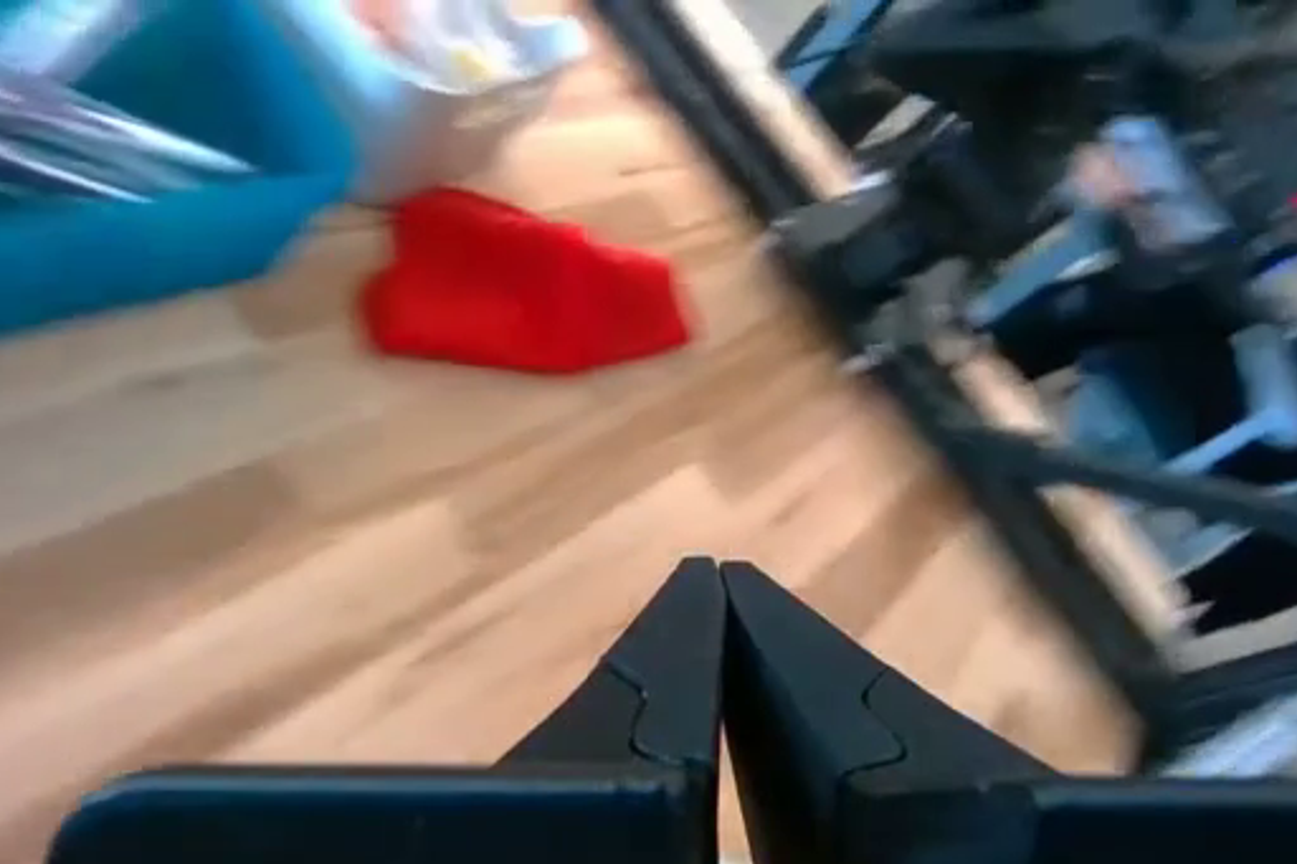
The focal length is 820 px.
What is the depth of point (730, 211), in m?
0.58
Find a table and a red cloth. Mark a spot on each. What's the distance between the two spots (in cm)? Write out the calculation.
Table: pixel (553, 546), depth: about 36.6 cm
Red cloth: pixel (515, 287), depth: about 40.0 cm
Offset across the image: about 12.4 cm
Depth offset = 40.0 - 36.6 = 3.4 cm
Total distance = sqrt(offset across the image^2 + depth offset^2) = sqrt(12.4^2 + 3.4^2) = 12.9 cm
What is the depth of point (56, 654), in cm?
24.6
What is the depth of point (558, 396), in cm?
40.9
